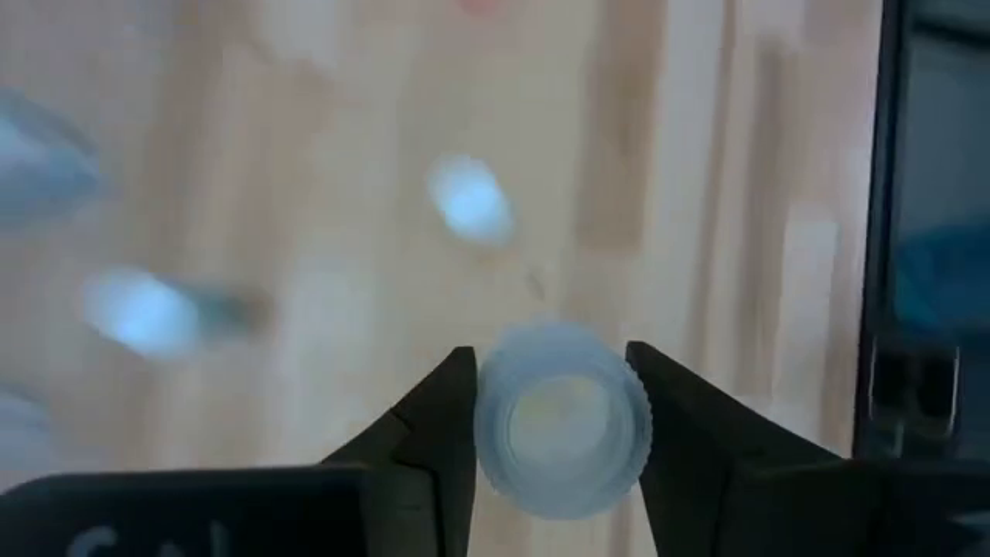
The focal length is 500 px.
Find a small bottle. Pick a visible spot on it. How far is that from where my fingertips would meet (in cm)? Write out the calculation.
Where the fingertips would meet: at (546, 371), depth ≈ 11.0 cm
Small bottle: at (560, 441), depth ≈ 8.5 cm
Ahead = object depth - fingertip depth = 8.5 - 11.0 = -2.5 cm
Right of the fingertips ≈ 0.0 cm
Down from the fingertips ≈ 0.8 cm
Distance = √(ahead² + right² + down²) = √((-2.5)² + 0.0² + 0.8²) = 2.6 cm
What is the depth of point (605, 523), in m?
0.263
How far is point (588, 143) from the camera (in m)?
0.274
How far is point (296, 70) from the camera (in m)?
0.252
